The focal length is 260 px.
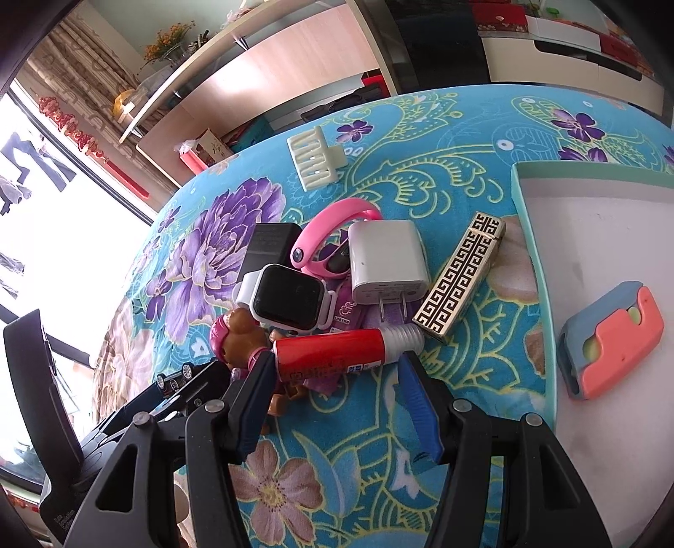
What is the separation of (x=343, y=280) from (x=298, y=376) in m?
0.075

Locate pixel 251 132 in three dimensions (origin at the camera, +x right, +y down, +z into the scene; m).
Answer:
(-0.516, -0.959, 1.302)

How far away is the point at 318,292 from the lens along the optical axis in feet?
0.475

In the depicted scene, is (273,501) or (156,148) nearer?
(273,501)

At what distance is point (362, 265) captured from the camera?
0.134m

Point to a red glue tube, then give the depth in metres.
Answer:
(341, 350), 0.119 metres

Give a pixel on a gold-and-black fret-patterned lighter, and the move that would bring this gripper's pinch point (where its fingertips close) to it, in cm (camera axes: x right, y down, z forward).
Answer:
(461, 274), offset (6.6, -4.5, -0.4)

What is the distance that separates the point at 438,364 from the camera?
12.4cm

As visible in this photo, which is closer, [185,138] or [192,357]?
[192,357]

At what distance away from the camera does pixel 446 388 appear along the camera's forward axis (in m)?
0.087

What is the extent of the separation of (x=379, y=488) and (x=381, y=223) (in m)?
0.146

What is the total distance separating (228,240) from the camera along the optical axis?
0.260 meters

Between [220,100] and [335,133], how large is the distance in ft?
4.704

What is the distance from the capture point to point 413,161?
7.49 inches

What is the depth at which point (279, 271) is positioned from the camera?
0.141 metres

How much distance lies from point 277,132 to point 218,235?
1.557m

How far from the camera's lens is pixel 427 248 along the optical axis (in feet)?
0.517

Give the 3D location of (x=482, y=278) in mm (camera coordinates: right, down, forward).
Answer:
(83, -7, 128)

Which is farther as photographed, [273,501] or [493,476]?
[273,501]
